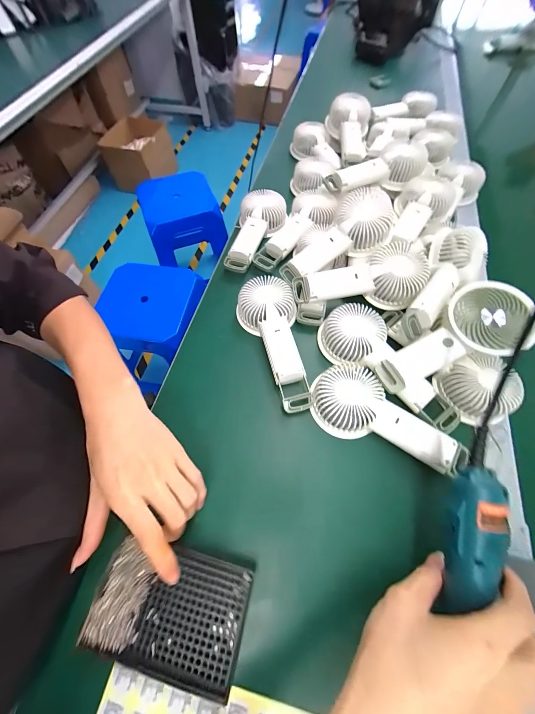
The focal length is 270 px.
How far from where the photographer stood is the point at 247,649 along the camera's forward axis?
271 millimetres

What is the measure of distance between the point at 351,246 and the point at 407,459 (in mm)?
294

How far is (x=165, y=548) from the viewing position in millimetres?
224

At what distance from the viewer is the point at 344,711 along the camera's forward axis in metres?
0.160

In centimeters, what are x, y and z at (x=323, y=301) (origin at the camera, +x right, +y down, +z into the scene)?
(7.9, -8.0, 38.1)

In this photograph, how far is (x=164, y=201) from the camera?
1062mm

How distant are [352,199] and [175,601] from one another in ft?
1.715

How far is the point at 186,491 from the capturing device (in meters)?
0.252

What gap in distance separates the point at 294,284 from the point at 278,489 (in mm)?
287

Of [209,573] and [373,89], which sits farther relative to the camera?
[373,89]

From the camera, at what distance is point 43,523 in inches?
8.52

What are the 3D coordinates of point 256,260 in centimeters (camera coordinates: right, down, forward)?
(-1.9, -15.9, 44.2)

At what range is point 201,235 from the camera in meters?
1.462

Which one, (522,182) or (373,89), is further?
(522,182)

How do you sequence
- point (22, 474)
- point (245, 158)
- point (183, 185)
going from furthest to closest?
point (245, 158), point (183, 185), point (22, 474)

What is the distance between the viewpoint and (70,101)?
1.537m

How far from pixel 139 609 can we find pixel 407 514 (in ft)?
0.946

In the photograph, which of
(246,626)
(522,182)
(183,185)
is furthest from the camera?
(522,182)

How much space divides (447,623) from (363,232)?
40.6 centimetres

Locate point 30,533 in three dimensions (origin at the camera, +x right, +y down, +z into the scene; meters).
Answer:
(-0.182, 0.136, 0.205)

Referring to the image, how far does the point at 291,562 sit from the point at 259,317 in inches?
12.25

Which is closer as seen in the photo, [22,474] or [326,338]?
[22,474]

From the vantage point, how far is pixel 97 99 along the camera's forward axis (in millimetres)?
1937
